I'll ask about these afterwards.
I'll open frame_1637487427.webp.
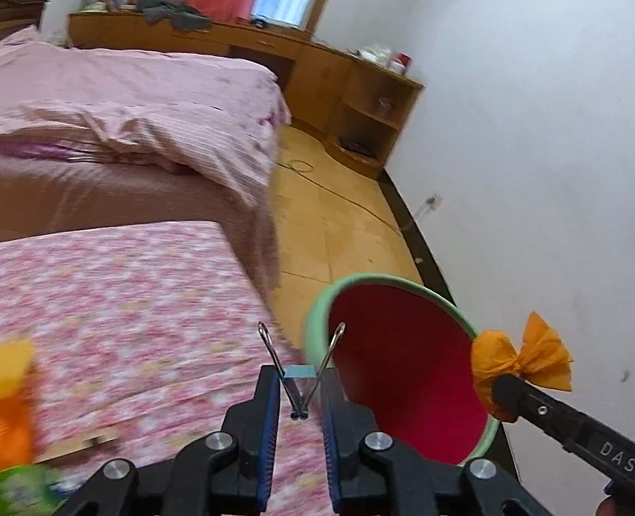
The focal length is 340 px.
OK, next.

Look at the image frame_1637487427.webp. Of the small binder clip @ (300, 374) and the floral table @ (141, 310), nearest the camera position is the small binder clip.
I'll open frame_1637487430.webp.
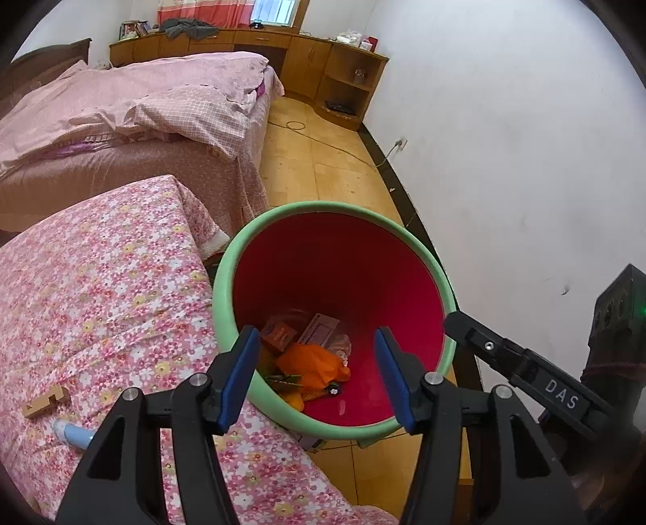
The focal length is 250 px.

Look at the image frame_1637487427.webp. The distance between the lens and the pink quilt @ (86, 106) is 670 mm.
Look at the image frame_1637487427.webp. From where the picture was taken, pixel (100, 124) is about 630 mm away.
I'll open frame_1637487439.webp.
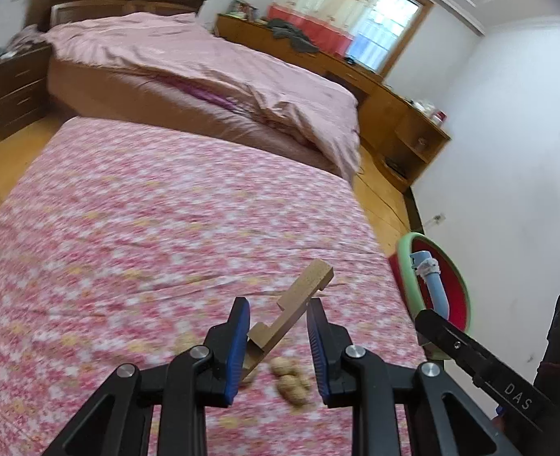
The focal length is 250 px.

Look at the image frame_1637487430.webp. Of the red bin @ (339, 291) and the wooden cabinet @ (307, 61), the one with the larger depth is the wooden cabinet.
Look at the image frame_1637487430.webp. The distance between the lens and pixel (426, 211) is 1165 mm.
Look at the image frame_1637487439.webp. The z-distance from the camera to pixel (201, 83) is 798 mm.
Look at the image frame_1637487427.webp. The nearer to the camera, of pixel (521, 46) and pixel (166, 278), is pixel (166, 278).
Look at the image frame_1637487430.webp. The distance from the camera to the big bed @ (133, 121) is 429 mm.
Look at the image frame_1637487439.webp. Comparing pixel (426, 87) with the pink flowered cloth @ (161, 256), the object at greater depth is pixel (426, 87).
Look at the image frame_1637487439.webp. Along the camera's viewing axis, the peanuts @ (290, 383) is 182 mm out.
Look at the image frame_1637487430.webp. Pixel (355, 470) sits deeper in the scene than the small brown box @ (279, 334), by 188 mm.
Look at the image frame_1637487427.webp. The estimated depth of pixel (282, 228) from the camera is 1527 mm.
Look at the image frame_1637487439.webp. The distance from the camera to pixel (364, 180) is 2111 mm.
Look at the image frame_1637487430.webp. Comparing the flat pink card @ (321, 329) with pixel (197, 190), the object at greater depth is pixel (197, 190).
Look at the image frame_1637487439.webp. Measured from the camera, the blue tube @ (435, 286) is 155 mm away.
